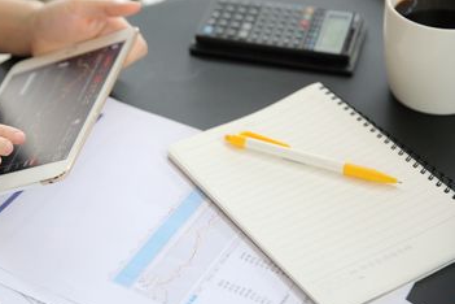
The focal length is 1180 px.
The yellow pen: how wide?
0.9 centimetres
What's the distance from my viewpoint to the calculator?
100.9 centimetres
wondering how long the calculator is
14.0 centimetres
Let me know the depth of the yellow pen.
87.5 centimetres
